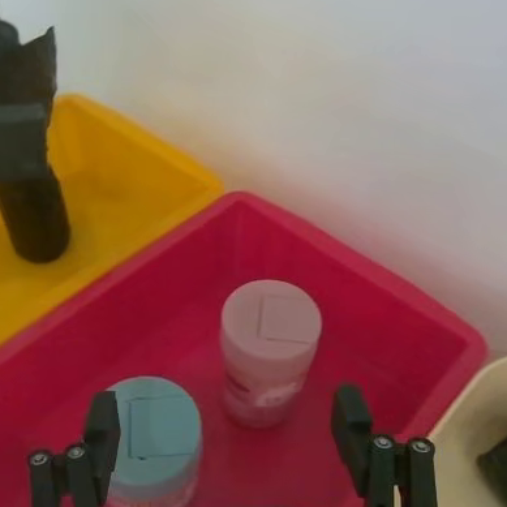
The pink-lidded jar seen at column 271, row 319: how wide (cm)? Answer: 4.5 cm
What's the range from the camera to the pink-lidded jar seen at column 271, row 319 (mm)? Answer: 257 mm
